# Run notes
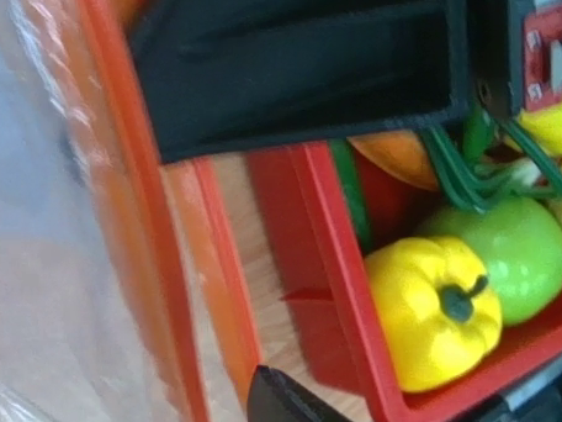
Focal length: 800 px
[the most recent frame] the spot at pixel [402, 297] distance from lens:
40.0 centimeters.
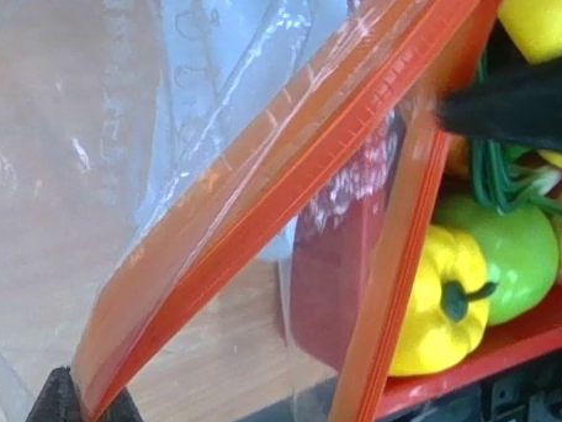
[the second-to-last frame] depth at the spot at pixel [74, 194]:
17.1 centimeters.
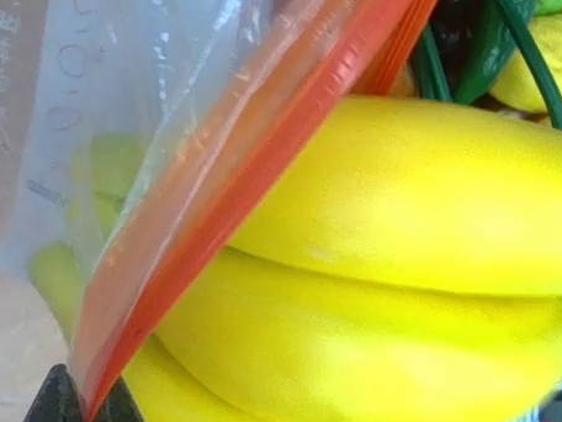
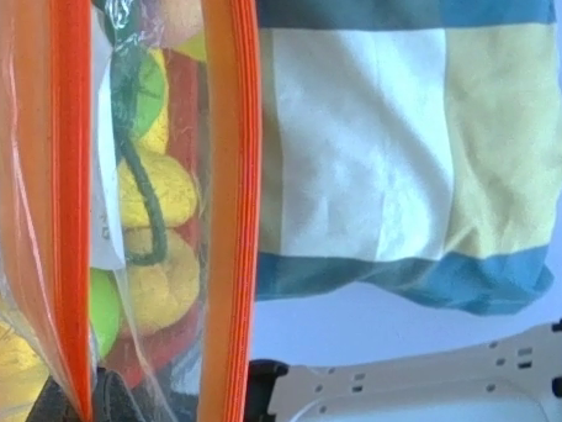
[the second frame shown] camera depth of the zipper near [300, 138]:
12.5 centimeters.
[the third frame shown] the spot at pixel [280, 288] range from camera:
17.1 centimeters.
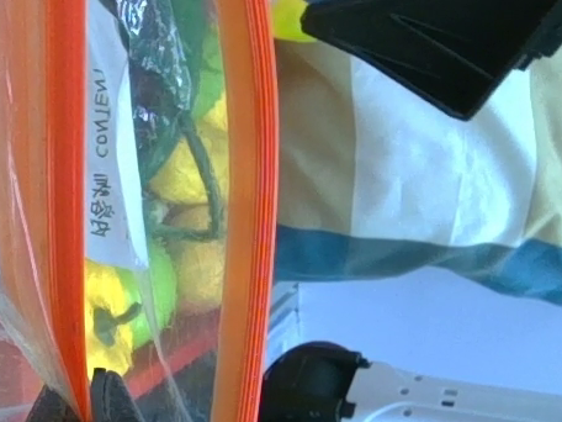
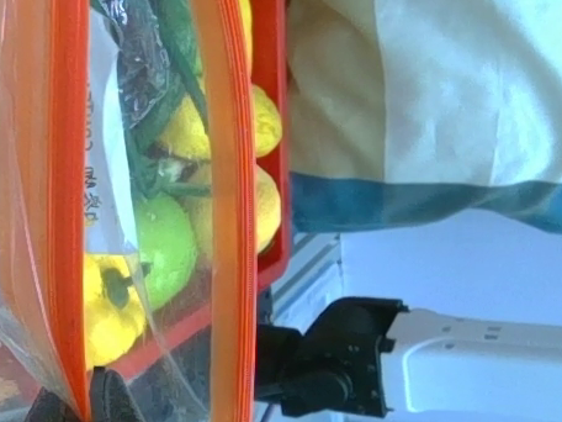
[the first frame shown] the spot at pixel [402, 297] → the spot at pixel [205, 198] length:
22.4 centimeters.
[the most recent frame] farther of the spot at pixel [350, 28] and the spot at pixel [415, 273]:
The spot at pixel [415, 273].
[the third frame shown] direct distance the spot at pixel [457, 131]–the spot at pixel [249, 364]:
6.2 centimeters.
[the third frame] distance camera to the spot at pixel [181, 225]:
12.4 centimeters.
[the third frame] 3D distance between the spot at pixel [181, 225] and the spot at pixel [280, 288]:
5.1 centimeters.
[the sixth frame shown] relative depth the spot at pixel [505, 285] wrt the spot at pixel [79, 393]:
74.9 centimeters.
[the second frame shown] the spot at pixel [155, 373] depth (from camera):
40.8 centimeters.
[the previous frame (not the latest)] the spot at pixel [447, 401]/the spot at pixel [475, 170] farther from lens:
The spot at pixel [475, 170].
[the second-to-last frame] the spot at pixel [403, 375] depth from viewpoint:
59.7 centimeters.
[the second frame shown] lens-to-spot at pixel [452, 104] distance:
19.9 centimeters.
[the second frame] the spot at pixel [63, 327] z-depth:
36.5 centimeters.
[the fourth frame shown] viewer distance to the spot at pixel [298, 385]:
57.4 centimeters.
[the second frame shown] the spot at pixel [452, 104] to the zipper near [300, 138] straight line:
8.3 centimeters.
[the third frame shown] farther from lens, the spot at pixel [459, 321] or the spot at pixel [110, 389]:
The spot at pixel [459, 321].
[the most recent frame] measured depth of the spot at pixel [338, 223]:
75.3 centimeters.
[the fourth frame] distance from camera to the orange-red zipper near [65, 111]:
8.3 centimeters.
